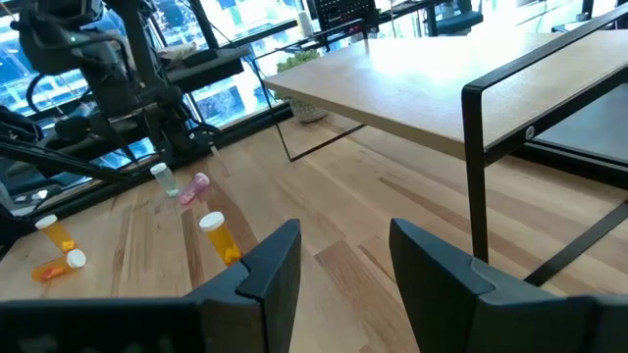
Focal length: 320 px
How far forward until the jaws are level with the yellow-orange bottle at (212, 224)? 207 mm.
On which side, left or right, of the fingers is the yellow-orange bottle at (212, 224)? Left.
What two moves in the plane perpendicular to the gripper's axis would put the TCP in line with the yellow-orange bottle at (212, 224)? Left by 128 mm; down by 113 mm.
